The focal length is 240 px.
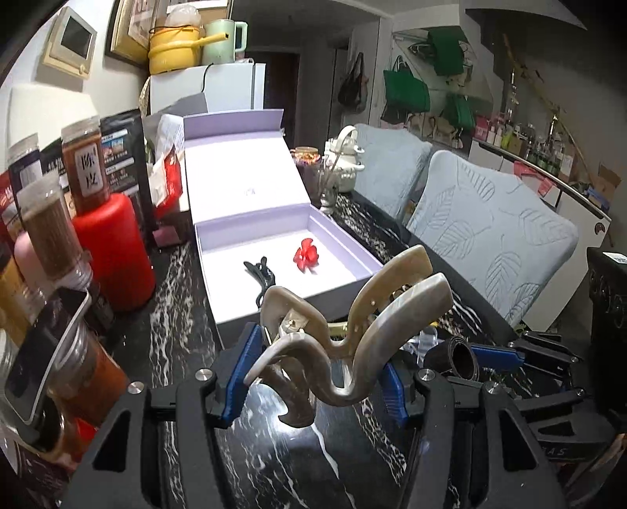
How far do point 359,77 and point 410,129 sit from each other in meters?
0.693

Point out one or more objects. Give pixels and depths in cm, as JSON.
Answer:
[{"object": "open lilac box", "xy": [281, 251], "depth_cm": 41.5}, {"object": "red flower clip", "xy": [305, 257], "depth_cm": 37.5}, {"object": "black clip", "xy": [261, 274], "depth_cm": 33.6}]

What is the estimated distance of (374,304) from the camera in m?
0.100

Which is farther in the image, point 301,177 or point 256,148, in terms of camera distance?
point 301,177

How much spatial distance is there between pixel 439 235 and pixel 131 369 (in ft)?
2.193

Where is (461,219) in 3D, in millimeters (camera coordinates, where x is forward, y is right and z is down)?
(503, 368, -113)

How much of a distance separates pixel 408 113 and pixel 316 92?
1.797 m

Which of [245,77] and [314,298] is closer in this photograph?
[314,298]

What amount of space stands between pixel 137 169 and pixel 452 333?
0.555 metres

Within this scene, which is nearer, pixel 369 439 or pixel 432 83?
pixel 369 439

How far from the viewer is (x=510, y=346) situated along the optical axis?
0.436 feet

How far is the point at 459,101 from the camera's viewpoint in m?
1.655

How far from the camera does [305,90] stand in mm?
2958

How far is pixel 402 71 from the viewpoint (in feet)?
4.690

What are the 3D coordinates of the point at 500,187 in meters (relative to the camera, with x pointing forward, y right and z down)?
(0.437, 0.466, -0.192)

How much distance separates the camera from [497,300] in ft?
1.365

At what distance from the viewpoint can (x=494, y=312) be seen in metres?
0.329

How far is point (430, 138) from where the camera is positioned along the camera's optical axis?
1.979 m
